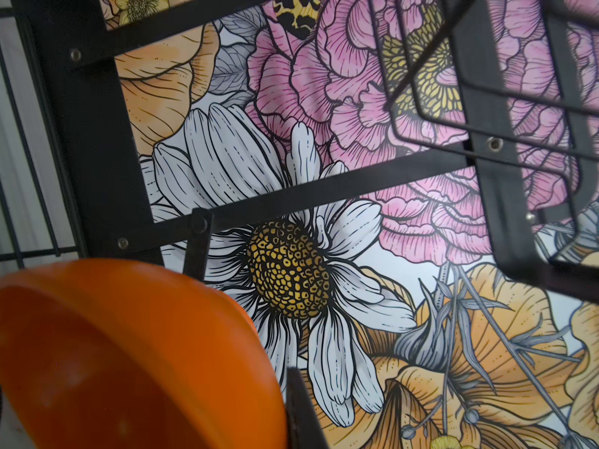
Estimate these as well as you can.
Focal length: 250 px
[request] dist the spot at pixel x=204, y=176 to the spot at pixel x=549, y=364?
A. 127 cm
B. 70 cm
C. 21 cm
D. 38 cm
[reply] D
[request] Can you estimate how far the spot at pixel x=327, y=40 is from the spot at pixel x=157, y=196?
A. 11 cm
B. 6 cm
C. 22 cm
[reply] C
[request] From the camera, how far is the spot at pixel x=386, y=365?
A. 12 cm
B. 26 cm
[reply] B
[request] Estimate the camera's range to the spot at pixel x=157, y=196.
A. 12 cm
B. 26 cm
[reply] B
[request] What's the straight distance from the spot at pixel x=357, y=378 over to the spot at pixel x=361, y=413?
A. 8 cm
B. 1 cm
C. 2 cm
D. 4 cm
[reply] D
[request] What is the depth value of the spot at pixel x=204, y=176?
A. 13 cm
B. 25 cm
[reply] B
